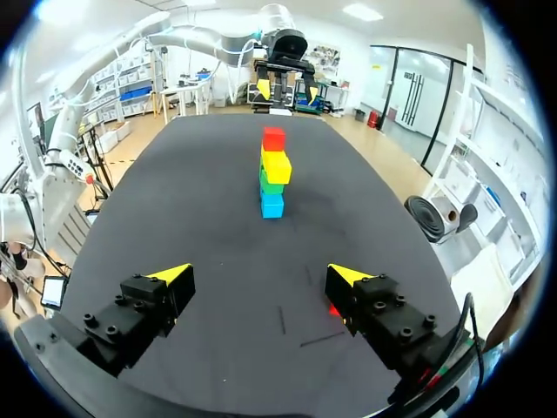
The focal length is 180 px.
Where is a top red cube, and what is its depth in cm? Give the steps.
Position in the image: (273, 135)
Edges: (263, 139), (285, 139)
Apparent size = 285 - 263 = 22 px
Physical size ≈ 3.3 cm
Depth = focal length × physical size / apparent size = 180 × 3.3 / 22 = 27.0 cm
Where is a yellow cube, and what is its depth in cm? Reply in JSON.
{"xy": [277, 165], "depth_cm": 25.1}
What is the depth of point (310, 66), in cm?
32.1
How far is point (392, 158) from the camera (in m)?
2.48
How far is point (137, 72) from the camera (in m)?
2.59
